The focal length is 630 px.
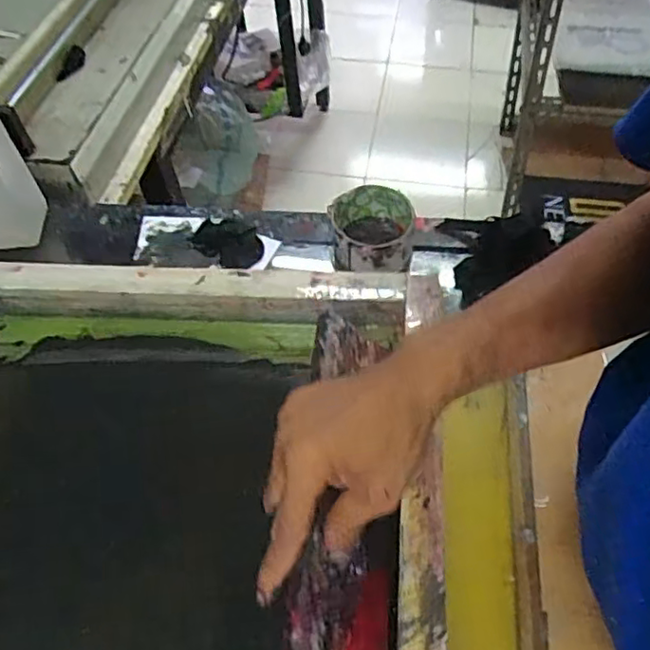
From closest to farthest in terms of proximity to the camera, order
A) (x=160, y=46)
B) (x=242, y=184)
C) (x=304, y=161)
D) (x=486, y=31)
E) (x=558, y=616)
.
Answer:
(x=558, y=616) → (x=160, y=46) → (x=242, y=184) → (x=304, y=161) → (x=486, y=31)

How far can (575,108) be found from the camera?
127.1 centimetres

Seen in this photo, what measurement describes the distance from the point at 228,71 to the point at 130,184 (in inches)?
33.97

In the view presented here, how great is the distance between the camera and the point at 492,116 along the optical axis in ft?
6.088

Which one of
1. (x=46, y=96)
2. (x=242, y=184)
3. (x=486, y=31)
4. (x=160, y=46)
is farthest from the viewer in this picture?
(x=486, y=31)

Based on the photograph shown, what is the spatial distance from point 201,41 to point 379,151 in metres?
1.099

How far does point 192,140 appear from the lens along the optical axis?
143.5cm

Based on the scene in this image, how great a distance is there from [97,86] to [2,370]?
1.388ft

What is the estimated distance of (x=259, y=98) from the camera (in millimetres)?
1599

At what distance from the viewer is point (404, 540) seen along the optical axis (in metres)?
0.411

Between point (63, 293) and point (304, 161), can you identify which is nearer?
point (63, 293)

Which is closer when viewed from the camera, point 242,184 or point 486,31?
point 242,184

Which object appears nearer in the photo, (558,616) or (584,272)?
(584,272)

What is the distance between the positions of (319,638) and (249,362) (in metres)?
0.247

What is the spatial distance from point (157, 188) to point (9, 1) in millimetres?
349

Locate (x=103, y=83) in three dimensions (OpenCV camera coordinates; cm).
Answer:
(-27.8, -30.9, 81.7)

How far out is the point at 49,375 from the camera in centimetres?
55.4

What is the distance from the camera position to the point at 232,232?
2.118 ft

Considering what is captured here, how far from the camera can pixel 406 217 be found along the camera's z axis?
63.1 centimetres

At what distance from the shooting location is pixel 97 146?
0.762 m

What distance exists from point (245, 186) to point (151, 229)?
3.207 ft

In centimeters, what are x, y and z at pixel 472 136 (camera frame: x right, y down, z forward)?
(44.4, -57.1, 182.9)

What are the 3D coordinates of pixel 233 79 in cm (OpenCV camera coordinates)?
(-22.2, -61.0, 155.5)
